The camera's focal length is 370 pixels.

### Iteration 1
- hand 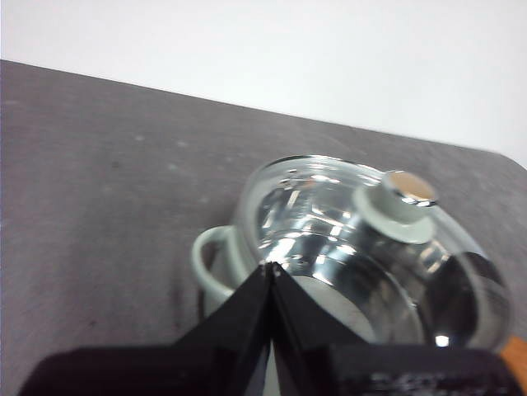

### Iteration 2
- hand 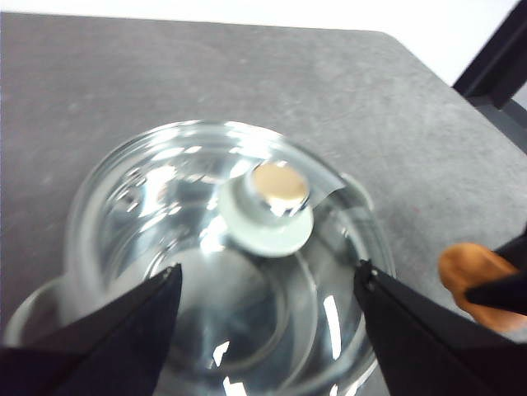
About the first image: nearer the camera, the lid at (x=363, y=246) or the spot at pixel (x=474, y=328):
the spot at pixel (x=474, y=328)
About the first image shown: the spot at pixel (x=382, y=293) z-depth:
16.0 in
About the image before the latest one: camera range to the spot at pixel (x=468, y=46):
32.3 in
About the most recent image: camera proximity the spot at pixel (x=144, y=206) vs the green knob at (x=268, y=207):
the green knob at (x=268, y=207)
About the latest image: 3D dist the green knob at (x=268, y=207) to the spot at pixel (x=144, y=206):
5.2 in
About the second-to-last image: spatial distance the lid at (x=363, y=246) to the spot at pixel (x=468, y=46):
26.0 in
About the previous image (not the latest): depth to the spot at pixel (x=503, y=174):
35.4 in
